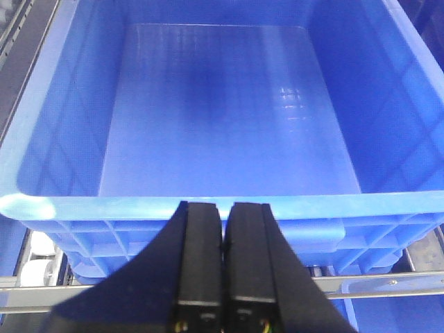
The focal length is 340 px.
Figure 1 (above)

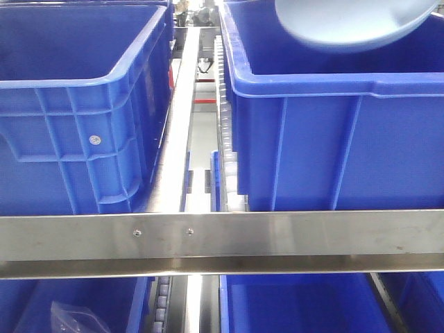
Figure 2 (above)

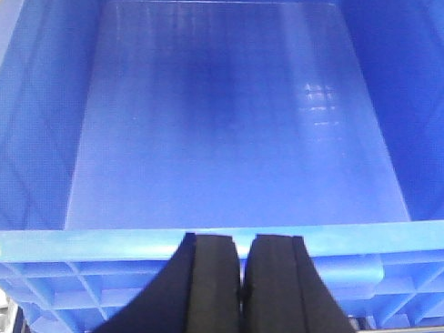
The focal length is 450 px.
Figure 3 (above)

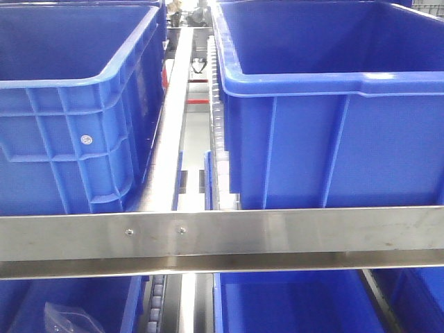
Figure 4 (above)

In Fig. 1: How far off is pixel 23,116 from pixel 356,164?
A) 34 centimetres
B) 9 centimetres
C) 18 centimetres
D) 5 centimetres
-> A
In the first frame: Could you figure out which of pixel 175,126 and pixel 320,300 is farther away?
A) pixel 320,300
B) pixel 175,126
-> B
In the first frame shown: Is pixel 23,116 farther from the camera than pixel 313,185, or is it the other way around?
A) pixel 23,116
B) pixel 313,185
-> B
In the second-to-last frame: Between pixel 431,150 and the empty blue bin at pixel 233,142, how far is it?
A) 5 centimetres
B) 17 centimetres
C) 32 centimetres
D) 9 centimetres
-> B
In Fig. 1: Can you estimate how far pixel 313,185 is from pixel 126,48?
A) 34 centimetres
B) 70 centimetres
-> A
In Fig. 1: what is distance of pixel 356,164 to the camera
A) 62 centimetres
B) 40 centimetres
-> B
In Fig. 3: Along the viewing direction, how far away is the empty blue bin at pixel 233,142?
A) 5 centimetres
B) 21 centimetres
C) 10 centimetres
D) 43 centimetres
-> D
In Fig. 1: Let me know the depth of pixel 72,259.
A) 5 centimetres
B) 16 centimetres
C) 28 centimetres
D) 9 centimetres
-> C
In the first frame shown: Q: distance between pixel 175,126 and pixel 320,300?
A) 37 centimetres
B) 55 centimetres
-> A
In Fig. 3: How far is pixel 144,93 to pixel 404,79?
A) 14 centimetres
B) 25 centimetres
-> B
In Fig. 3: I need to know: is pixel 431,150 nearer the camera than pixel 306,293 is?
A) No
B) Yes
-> A
